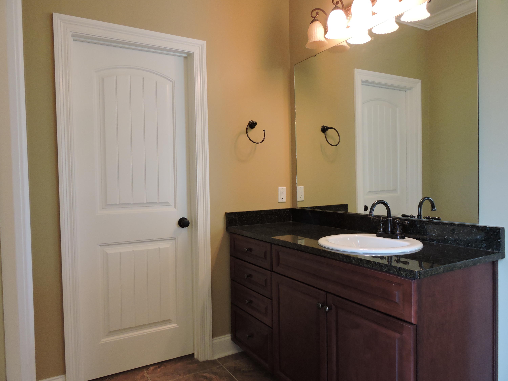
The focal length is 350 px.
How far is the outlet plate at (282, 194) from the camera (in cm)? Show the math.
Edge pixels: (282, 186), (282, 202)
True size ≈ 11.5 cm
Size in pixels = 202 - 186 = 16 px
Depth = focal length * true size / size in pixels = 350 * 11.5 / 16 = 251.6 cm
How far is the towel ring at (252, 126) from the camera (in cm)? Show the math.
Edge pixels: (255, 121), (255, 143)
True size ≈ 15.9 cm
Size in pixels = 143 - 121 = 22 px
Depth = focal length * true size / size in pixels = 350 * 15.9 / 22 = 253.0 cm
